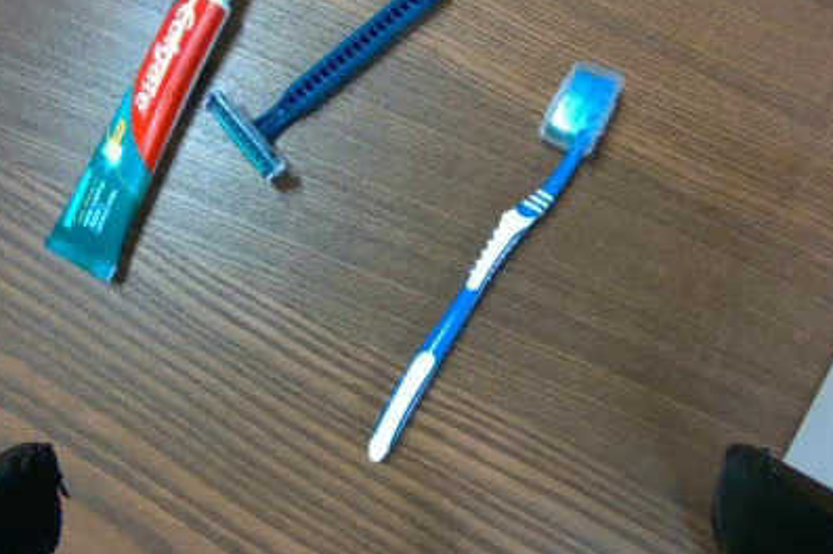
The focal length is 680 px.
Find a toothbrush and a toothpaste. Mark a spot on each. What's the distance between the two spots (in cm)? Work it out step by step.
Toothbrush: at (573, 126), depth ≈ 27.9 cm
Toothpaste: at (93, 225), depth ≈ 28.0 cm
Difference across the image ≈ 20.1 cm
Depth difference = 28.0 - 27.9 = 0.1 cm
Total distance = √(difference across the image² + depth difference²) = √(20.1² + 0.1²) = 20.1 cm
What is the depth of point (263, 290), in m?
0.287
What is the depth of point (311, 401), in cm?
28.4
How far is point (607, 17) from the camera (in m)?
0.295
